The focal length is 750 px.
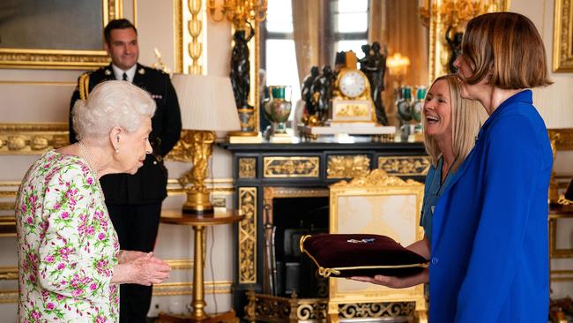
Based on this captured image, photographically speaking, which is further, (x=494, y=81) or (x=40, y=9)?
(x=40, y=9)

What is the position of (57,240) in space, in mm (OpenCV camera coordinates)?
(-596, 206, 1949)

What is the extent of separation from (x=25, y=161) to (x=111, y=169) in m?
2.77

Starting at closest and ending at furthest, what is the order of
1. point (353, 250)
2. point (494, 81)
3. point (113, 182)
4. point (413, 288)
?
1. point (494, 81)
2. point (353, 250)
3. point (113, 182)
4. point (413, 288)

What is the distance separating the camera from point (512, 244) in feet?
5.66

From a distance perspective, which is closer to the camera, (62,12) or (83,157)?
(83,157)

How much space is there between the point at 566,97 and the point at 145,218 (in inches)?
106

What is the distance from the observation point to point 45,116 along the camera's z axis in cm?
475

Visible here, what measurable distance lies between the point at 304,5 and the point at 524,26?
3.45 metres

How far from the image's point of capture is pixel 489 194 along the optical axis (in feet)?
5.70

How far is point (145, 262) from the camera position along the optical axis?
217cm

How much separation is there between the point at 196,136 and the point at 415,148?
145 centimetres

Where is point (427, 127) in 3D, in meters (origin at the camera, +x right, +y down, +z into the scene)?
(0.45, -0.11, 2.40)

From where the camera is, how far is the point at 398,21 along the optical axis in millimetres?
5230

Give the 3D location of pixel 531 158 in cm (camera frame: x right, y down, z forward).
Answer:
(56, -1, 172)

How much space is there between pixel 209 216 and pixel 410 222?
3.93 feet

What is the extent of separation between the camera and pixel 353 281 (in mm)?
4547

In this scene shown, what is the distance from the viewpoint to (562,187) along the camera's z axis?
5.45 m

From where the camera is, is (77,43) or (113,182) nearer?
(113,182)

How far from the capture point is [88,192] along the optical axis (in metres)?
2.02

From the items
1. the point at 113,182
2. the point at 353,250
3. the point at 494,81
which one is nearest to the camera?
the point at 494,81

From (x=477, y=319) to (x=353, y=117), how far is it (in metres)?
3.40

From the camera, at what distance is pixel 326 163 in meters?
4.90
